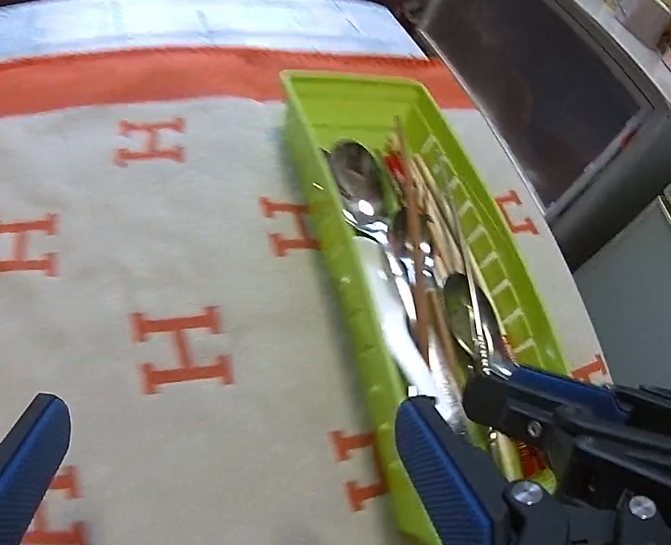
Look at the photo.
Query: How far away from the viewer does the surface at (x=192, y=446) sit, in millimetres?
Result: About 190 mm from the camera.
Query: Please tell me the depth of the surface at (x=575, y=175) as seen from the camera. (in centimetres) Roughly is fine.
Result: I'd say 64 cm.
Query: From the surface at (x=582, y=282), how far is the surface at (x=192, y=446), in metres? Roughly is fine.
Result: Close to 0.67 m.
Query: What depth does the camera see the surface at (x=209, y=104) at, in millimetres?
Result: Somewhere near 302 mm.
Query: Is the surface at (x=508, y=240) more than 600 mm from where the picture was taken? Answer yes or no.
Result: No.
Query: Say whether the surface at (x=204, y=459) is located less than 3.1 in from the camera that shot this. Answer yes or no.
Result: No.
